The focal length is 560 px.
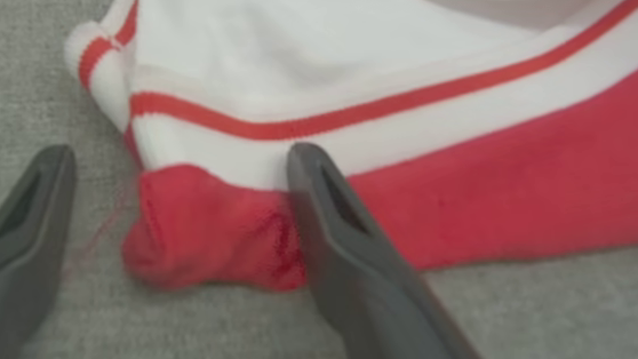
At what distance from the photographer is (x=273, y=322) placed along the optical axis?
0.09 metres

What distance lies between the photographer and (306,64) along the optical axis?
11.3 centimetres

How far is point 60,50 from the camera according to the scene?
0.366 feet

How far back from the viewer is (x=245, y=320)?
93 millimetres

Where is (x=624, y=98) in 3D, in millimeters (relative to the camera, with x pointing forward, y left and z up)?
(136, -66, 18)

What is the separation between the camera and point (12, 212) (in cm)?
7.8

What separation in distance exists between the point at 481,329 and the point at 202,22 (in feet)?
0.25

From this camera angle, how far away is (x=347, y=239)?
0.09m

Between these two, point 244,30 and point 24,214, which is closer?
point 24,214

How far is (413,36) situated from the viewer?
0.13 metres

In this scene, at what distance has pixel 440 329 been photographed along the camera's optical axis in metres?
0.07

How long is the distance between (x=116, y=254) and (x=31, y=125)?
0.03m

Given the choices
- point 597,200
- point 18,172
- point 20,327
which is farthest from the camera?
point 597,200

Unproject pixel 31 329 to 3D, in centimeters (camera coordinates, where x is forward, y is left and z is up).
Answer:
(7.7, 4.1, -2.2)

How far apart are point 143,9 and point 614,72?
4.16 inches

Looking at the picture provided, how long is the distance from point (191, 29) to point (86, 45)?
0.02 meters

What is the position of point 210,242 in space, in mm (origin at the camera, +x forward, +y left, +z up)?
(89, 17, -10)

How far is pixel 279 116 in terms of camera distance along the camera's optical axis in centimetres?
10.9

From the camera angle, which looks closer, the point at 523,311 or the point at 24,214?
the point at 24,214

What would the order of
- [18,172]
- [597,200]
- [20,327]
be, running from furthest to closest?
1. [597,200]
2. [18,172]
3. [20,327]

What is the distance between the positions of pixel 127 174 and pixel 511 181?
2.92 inches

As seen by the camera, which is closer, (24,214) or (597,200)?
(24,214)

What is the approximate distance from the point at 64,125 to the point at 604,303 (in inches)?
4.13
